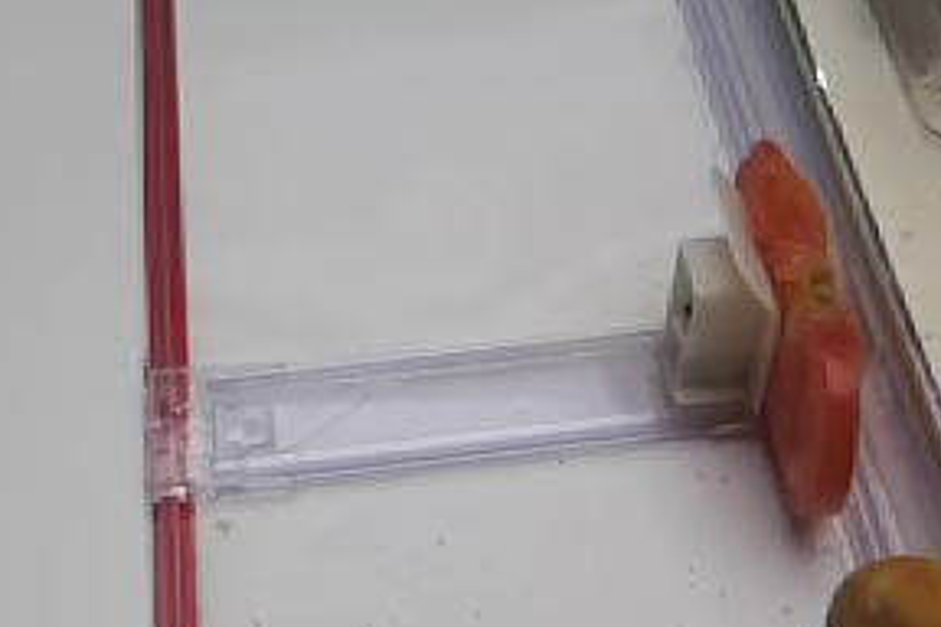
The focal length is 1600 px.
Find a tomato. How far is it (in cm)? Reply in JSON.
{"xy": [815, 377], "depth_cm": 35.0}
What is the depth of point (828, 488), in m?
0.36
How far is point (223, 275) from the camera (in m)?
0.44
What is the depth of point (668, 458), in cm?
39.9
